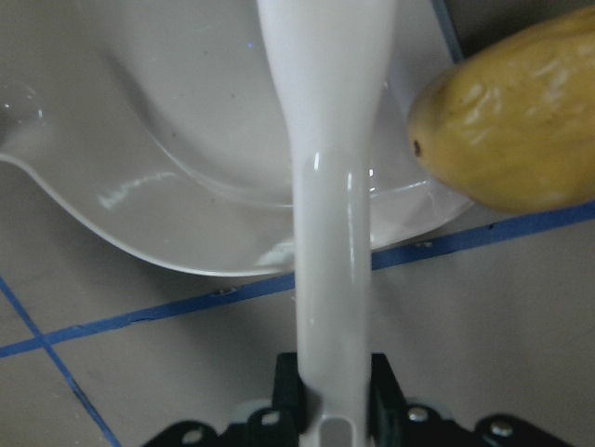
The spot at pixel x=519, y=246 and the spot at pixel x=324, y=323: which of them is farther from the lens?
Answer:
My answer is the spot at pixel x=519, y=246.
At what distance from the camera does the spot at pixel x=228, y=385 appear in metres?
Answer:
Around 0.29 m.
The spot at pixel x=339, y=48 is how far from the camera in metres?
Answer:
The camera is 0.11 m from the spot at pixel x=339, y=48.
